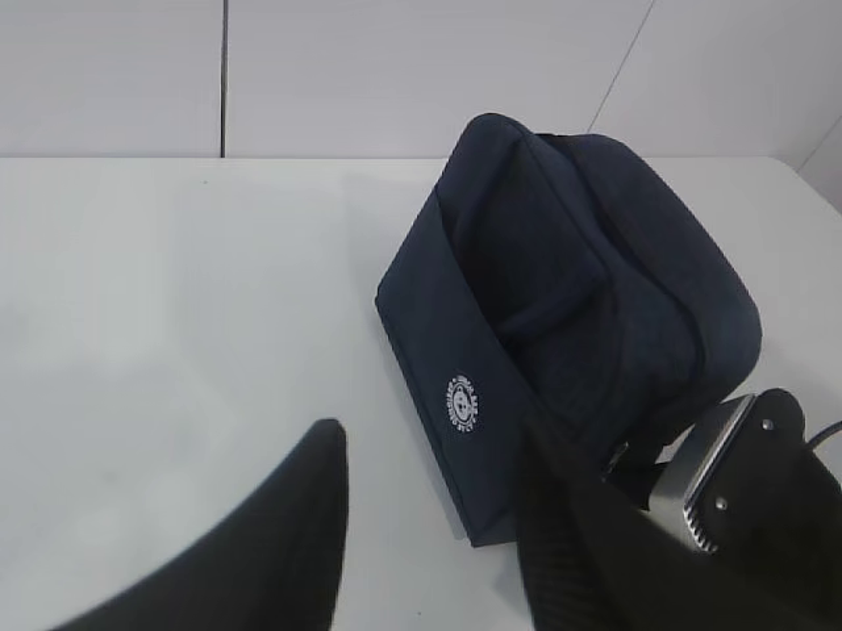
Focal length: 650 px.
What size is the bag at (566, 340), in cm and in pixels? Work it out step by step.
True span: about 22.2 cm
Edges: (458, 145), (634, 462)
Span in pixels = sqrt((634 - 458)^2 + (462 - 145)^2) = 363 px
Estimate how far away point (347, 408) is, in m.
0.44
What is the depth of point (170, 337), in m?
0.45
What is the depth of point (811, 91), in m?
0.78
